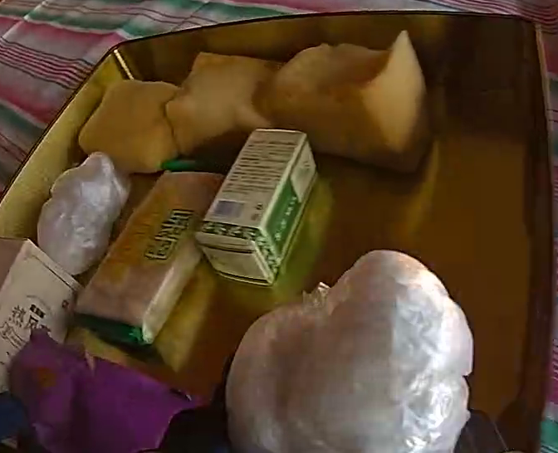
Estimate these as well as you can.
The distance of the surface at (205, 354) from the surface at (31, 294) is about 3.6 in.
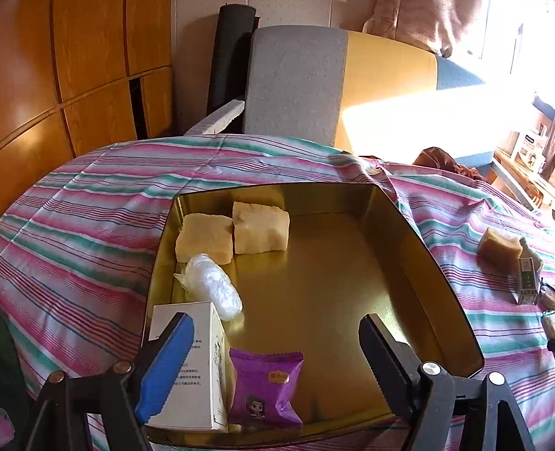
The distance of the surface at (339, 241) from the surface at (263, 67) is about 34.3 in.
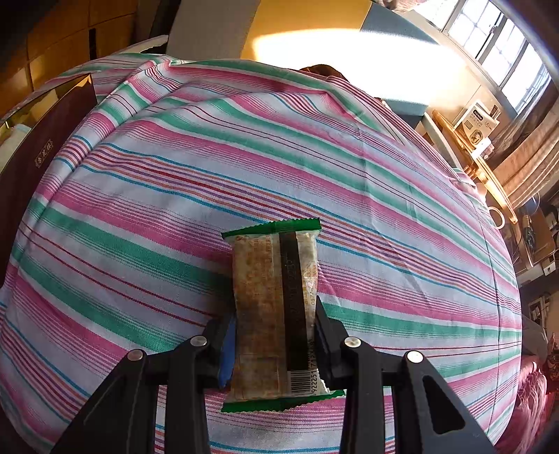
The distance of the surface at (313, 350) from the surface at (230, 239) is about 2.9 in.
